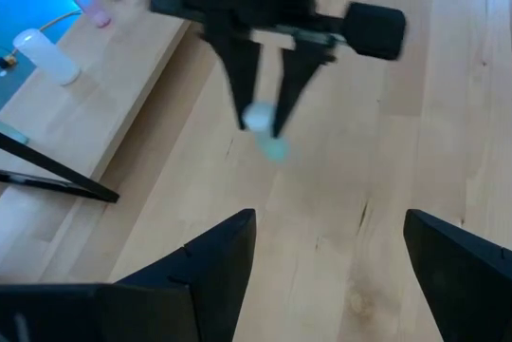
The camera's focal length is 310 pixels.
Query: Please tell me the depth of the small bottle seen at (34, 46) as seen from the camera. Answer in cm. Answer in JSON.
Result: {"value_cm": 36.2}
Query: Judging by the image, how wide do you think the small bottle seen at (34, 46) is? Answer in cm. Answer in JSON.
Result: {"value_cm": 3.5}
